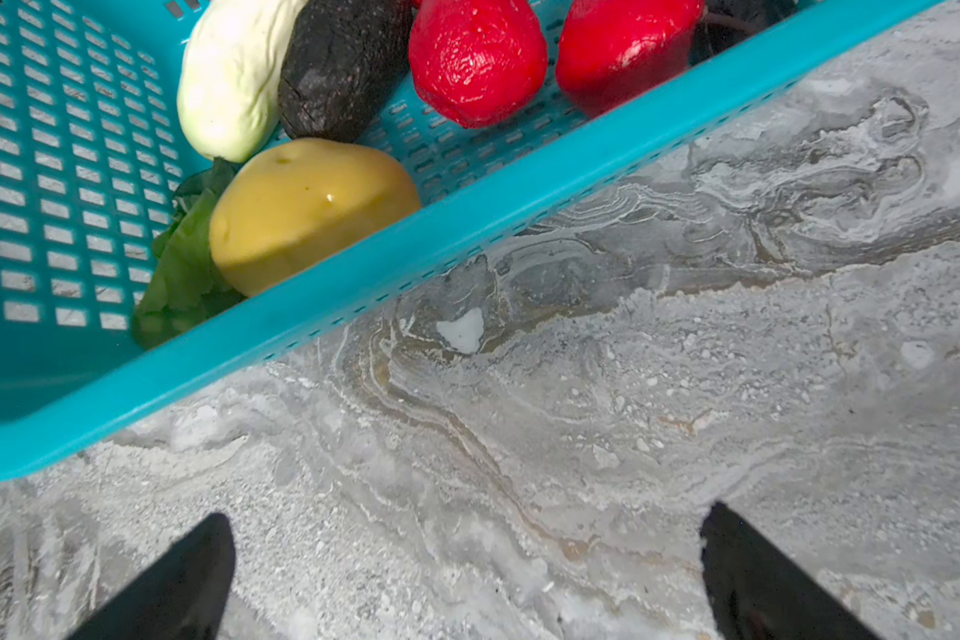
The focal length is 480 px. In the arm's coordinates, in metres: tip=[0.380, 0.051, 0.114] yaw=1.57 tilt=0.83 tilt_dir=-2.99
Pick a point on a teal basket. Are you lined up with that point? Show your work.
Teal basket: at (550, 180)
Going straight down, the gripper lands at: (509, 494)
Error right in the image ≈ 0.021 m
Error up in the image ≈ 0.070 m
Image right, in the arm's axes = (cos(yaw), sin(yaw)) = (cos(1.57), sin(1.57)) = (0.001, 1.000)
Image up, in the arm's axes = (-sin(yaw), cos(yaw)) = (-1.000, 0.001)
Move = error right · image right + error up · image up = 0.021 · (0.001, 1.000) + 0.070 · (-1.000, 0.001) = (-0.070, 0.021) m
New position = tip + move = (0.380, 0.051) + (-0.070, 0.021) = (0.310, 0.072) m
Distance to move = √((-0.070)² + 0.021²) = 0.073 m
Lined up (within 0.02 m)? 0.073 ≥ 0.02, so no
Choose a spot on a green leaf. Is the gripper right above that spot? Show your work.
Green leaf: at (184, 267)
Going straight down, the gripper lands at: (509, 494)
Error right in the image ≈ -0.130 m
Error up in the image ≈ 0.084 m
Image right, in the arm's axes = (cos(yaw), sin(yaw)) = (cos(1.57), sin(1.57)) = (0.001, 1.000)
Image up, in the arm's axes = (-sin(yaw), cos(yaw)) = (-1.000, 0.001)
Move = error right · image right + error up · image up = -0.130 · (0.001, 1.000) + 0.084 · (-1.000, 0.001) = (-0.084, -0.130) m
New position = tip + move = (0.380, 0.051) + (-0.084, -0.130) = (0.296, -0.079) m
Distance to move = √((-0.084)² + (-0.130)²) = 0.155 m
Lined up (within 0.02 m)? 0.155 ≥ 0.02, so no
